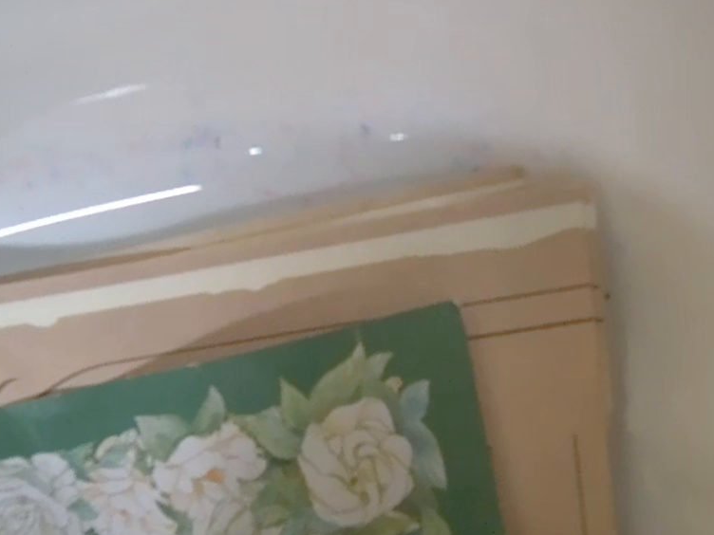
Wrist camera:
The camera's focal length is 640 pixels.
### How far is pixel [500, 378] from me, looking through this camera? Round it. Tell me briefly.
Pixel [500, 378] lies at roughly 3 inches from the camera.

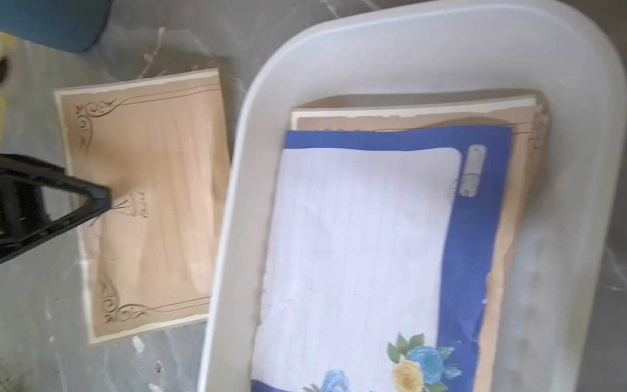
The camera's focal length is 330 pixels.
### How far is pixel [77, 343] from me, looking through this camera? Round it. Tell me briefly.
Pixel [77, 343] lies at roughly 14 inches from the camera.

